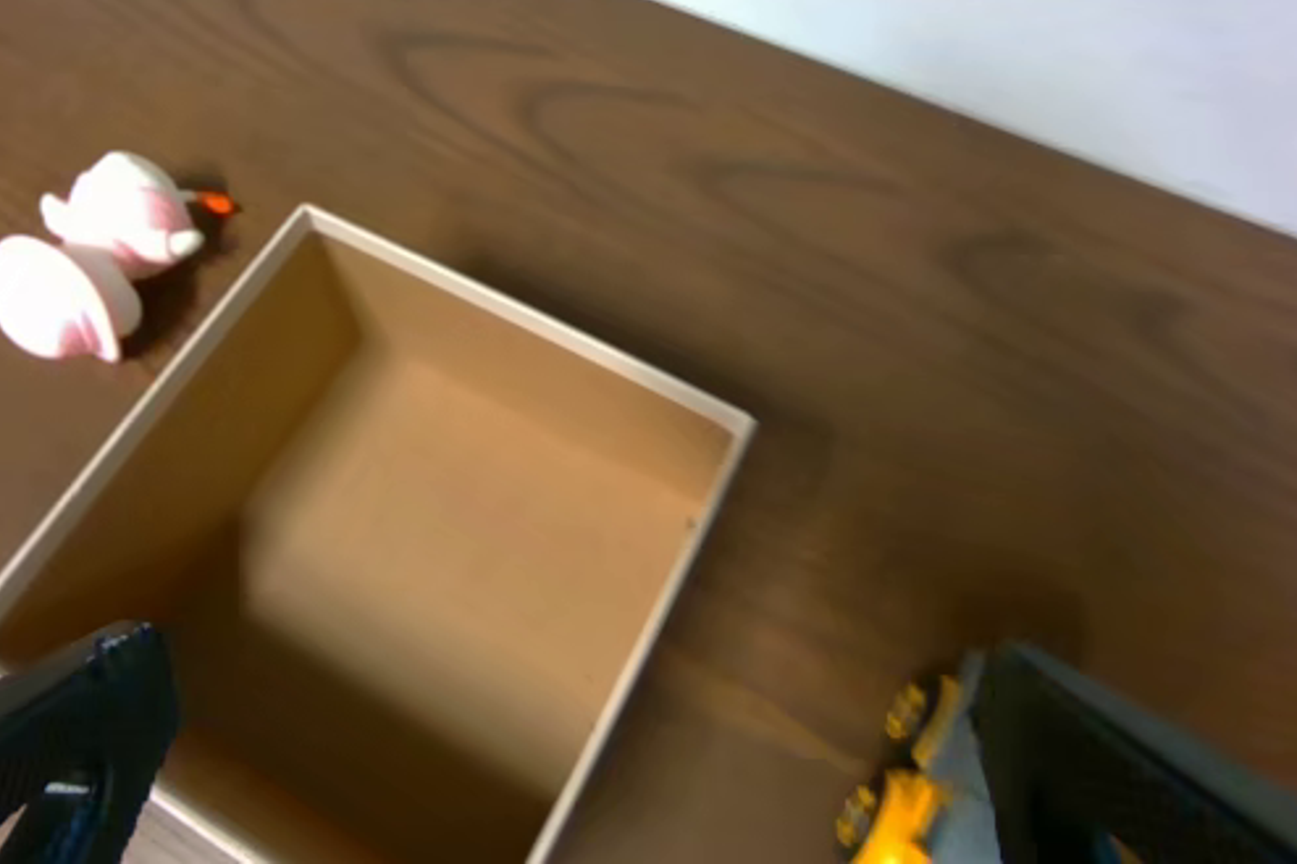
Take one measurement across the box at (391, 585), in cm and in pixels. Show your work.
Real size ~ 21.2 cm
Endpoints: (109, 444), (621, 700)
Apparent size = sqrt((621 - 109)**2 + (700 - 444)**2) = 572 px
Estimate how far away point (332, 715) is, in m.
0.339
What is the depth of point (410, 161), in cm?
45.4
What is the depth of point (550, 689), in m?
0.342
